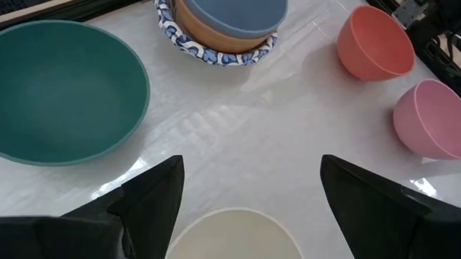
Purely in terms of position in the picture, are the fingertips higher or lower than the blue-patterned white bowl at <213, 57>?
In the picture, the fingertips appear lower than the blue-patterned white bowl at <213, 57>.
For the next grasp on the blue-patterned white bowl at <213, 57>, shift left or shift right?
Left for the blue-patterned white bowl at <213, 57>.
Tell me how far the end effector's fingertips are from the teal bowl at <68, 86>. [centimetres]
It's 27.8 cm.
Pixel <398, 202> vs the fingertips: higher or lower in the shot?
Pixel <398, 202> is lower in the shot.
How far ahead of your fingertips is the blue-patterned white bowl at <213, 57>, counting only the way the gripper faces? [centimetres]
I'd say 24.7 cm.
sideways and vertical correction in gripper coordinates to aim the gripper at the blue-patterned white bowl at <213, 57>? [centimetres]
Move the gripper 3.3 cm left and 2.6 cm up.
